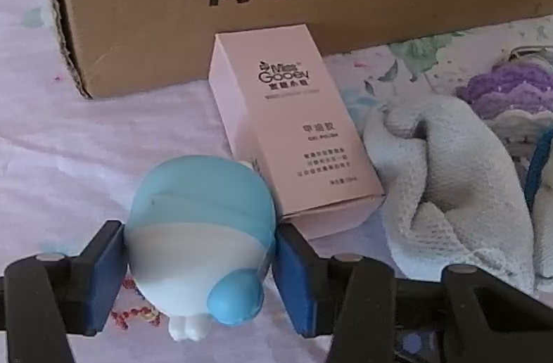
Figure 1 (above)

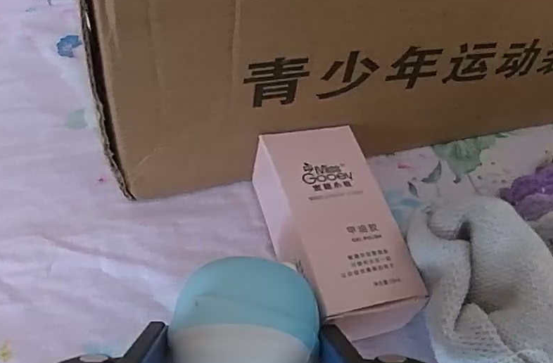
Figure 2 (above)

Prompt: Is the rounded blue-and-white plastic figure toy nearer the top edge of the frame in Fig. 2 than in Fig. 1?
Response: no

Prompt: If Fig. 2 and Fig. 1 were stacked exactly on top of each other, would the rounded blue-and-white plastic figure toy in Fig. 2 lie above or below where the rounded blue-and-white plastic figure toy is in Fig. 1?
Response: below

